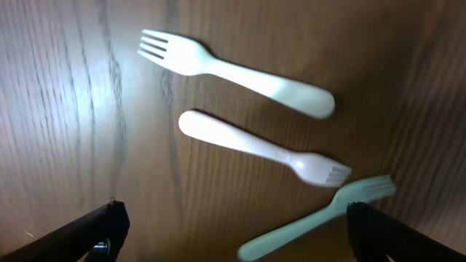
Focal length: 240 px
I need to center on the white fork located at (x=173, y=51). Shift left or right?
left
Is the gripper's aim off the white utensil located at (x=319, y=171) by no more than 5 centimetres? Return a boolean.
False
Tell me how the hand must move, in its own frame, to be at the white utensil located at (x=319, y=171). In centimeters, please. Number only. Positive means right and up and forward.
7.7, -5.5, 10.6
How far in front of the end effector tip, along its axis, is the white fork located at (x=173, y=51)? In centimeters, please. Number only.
11.7
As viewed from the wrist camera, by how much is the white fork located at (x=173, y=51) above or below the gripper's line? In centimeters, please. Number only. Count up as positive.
4.8
